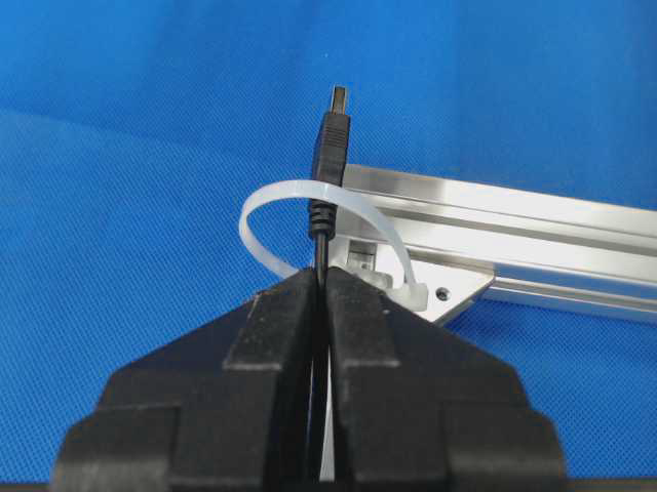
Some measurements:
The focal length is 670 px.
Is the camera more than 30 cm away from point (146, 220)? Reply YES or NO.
NO
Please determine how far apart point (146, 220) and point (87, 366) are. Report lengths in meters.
approx. 0.053 m
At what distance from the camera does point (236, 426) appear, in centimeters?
approx. 7.9 cm
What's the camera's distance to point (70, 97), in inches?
approx. 9.8 in
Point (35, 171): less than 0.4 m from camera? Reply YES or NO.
YES
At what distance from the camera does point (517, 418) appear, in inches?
approx. 3.1 in
